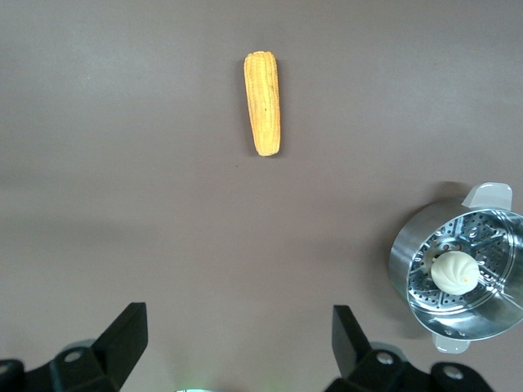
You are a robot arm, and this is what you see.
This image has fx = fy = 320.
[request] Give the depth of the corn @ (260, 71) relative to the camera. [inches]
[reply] 18.3 inches
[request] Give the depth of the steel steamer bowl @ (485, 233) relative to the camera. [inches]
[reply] 22.7 inches
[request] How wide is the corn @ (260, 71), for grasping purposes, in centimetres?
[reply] 4.6 centimetres
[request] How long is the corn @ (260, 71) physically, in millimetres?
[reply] 154 millimetres
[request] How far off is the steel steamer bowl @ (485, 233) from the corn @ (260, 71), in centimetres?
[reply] 49.8 centimetres
